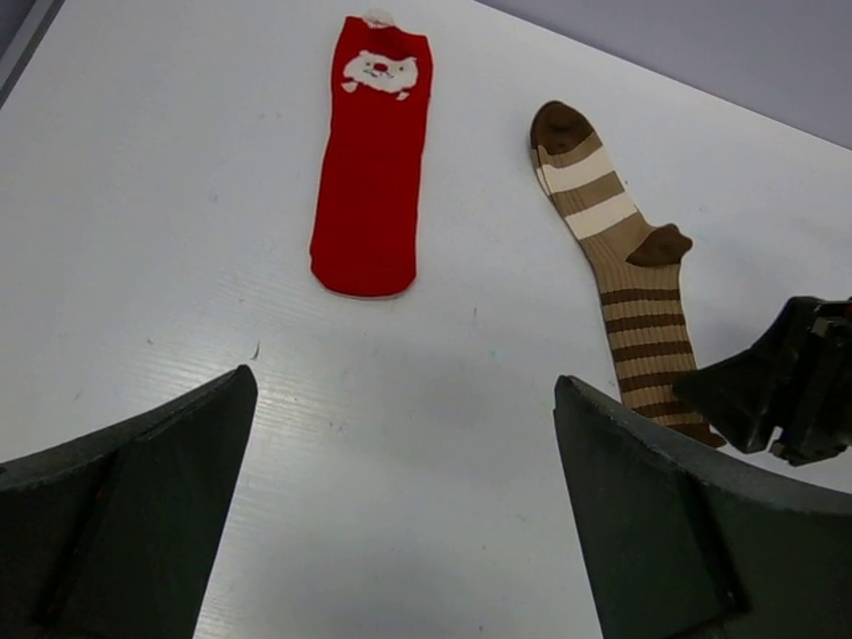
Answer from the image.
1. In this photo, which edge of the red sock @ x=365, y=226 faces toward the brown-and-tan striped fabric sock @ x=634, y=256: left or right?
right
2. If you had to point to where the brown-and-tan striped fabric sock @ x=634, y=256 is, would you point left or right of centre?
right
